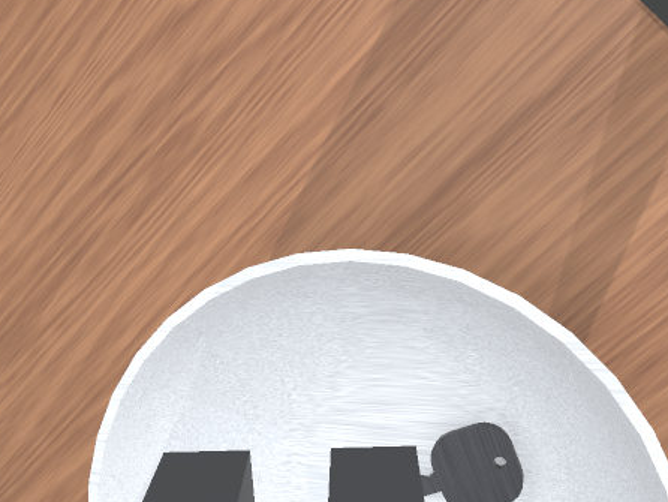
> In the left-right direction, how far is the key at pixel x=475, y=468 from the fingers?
Right by 47 millimeters
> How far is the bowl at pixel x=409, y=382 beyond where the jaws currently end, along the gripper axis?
Approximately 107 millimeters
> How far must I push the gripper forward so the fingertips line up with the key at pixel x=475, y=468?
Approximately 90 millimeters
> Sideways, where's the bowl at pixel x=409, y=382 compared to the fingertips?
Right by 27 millimeters
